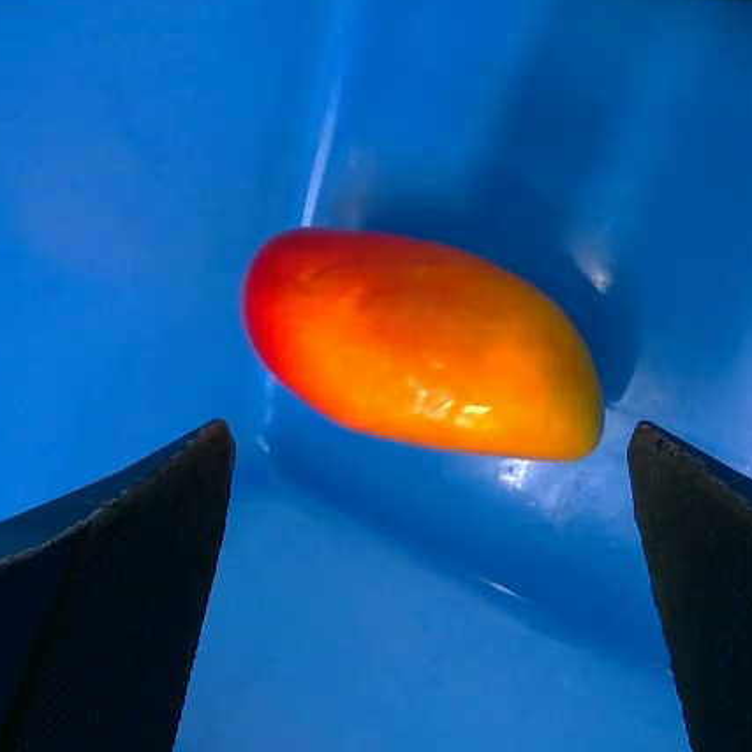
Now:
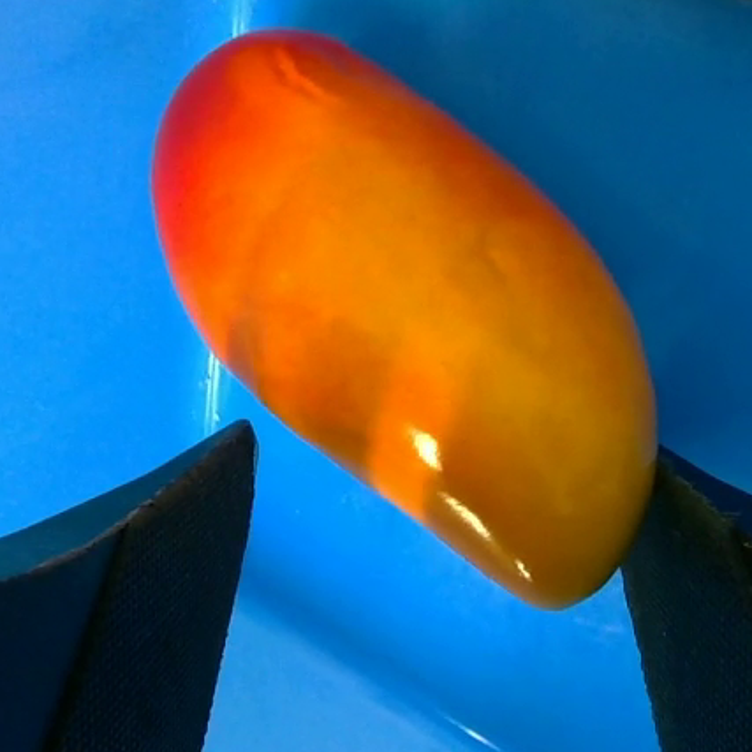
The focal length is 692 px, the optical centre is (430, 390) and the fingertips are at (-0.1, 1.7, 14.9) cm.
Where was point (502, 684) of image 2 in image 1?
[517, 549]
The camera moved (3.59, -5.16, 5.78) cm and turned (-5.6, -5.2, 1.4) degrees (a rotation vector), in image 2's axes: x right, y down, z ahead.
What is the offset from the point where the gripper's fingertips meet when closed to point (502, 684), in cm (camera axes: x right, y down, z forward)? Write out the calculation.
Same point in image 1: (517, 549)
Lens distortion: small
Corrected for the turn = (517, 549) rotated by (5.6, 5.2, -1.4) degrees = (583, 478)
Parallax in y = 478 - 684 = -206 px
Pixels from centre = 478 - 390 = 88 px
Depth = (focal length * move down - pixels from centre * move ahead) / parallax = (692 * (-5.16) - 88 * 5.78) / (-206) = (-3570.72 - 508.64) / (-206) = -4079.36 / (-206) = 19.8 cm
Right of the camera = (x - centre x) * depth / focal length = (502 - 430) * 19.8 / 692 = 2.1 cm
Down from the camera = (y - centre y) * depth / focal length = (684 - 390) * 19.8 / 692 = 8.4 cm
From the fingertips = (right, down, depth) - fingertips = (2.1, 8.4, 19.8) - (-0.1, 1.7, 14.9) = (2.2, 6.7, 4.9) cm
If I closed now, would that point be between the fingertips? no
